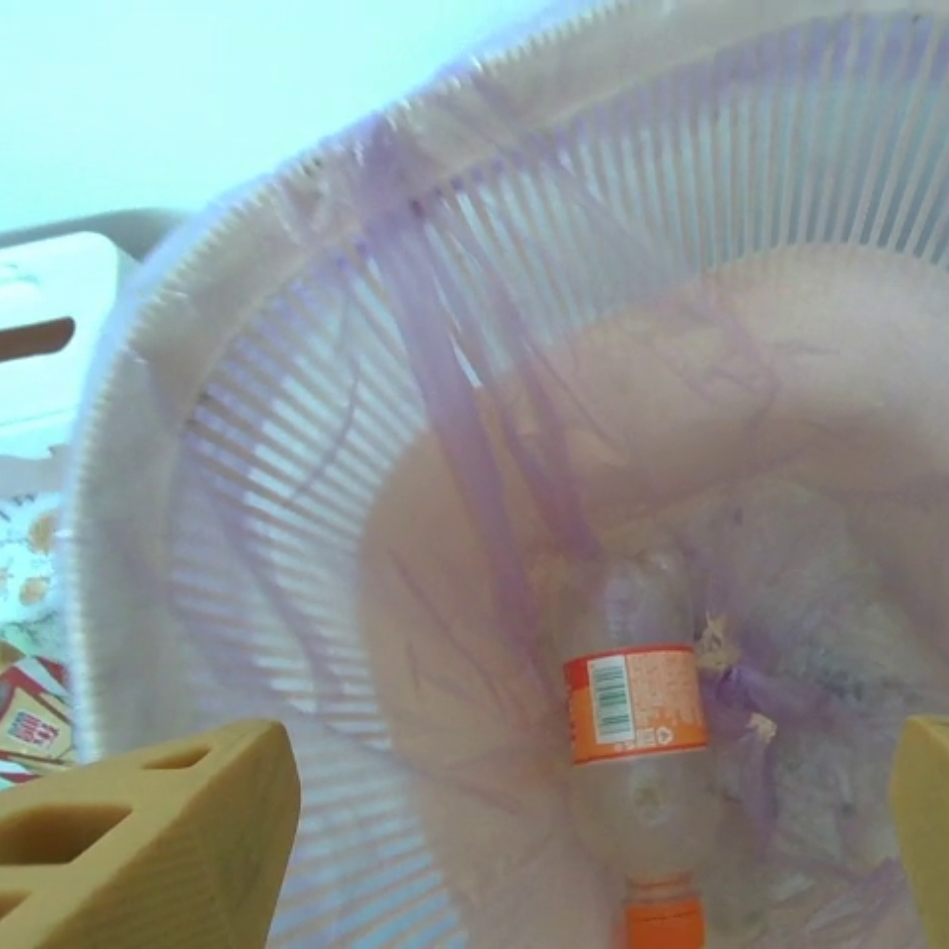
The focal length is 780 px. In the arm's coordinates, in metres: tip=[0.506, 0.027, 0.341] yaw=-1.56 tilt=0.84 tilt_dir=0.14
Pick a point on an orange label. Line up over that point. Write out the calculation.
Orange label: pixel (633, 700)
Where the gripper would land: (678, 767)
Error right in the picture ~ -0.016 m
Error up in the picture ~ 0.025 m
Picture right, in the arm's axes = (cos(yaw), sin(yaw)) = (cos(-1.56), sin(-1.56)) = (0.011, -1.000)
Picture up, in the arm's axes = (-sin(yaw), cos(yaw)) = (1.000, 0.011)
Move = error right * picture right + error up * picture up = -0.016 * (0.011, -1.000) + 0.025 * (1.000, 0.011) = (0.025, 0.016) m
Target = tip + move = (0.506, 0.027) + (0.025, 0.016) = (0.531, 0.043) m
Length of the move = sqrt(0.025**2 + 0.016**2) = 0.030 m
Lined up before moving (within 0.02 m)? 0.030 >= 0.02, so no
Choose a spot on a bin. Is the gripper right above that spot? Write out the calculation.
Bin: pixel (212, 297)
Where the gripper would land: (678, 767)
Error right in the picture ~ -0.085 m
Error up in the picture ~ 0.092 m
Picture right, in the arm's axes = (cos(yaw), sin(yaw)) = (cos(-1.56), sin(-1.56)) = (0.011, -1.000)
Picture up, in the arm's axes = (-sin(yaw), cos(yaw)) = (1.000, 0.011)
Move = error right * picture right + error up * picture up = -0.085 * (0.011, -1.000) + 0.092 * (1.000, 0.011) = (0.091, 0.086) m
Target = tip + move = (0.506, 0.027) + (0.091, 0.086) = (0.597, 0.113) m
Length of the move = sqrt(0.091**2 + 0.086**2) = 0.125 m
Lined up (within 0.02 m)? 0.125 >= 0.02, so no
